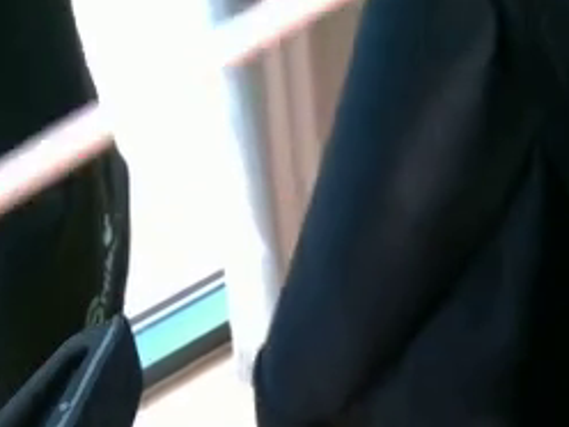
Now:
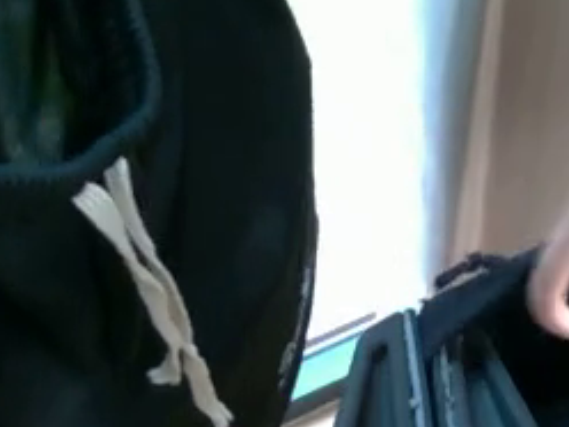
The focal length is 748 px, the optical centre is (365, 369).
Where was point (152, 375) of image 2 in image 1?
out of view
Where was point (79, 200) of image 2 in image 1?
out of view
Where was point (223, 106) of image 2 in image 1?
out of view
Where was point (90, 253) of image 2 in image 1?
out of view
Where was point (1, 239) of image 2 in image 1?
out of view
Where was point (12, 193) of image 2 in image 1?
out of view
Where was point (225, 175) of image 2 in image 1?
out of view
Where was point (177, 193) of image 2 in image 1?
out of view
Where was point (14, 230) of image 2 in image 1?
out of view
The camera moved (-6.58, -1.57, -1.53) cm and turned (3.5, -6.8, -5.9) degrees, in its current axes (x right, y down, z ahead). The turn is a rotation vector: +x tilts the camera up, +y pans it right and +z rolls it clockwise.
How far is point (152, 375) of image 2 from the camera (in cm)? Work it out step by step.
Same point in image 1: out of view, so can't triangulate
Depth by eye ≈ 32.8 cm
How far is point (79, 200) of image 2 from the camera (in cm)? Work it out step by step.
Same point in image 1: out of view, so can't triangulate
Depth by eye ≈ 23.4 cm
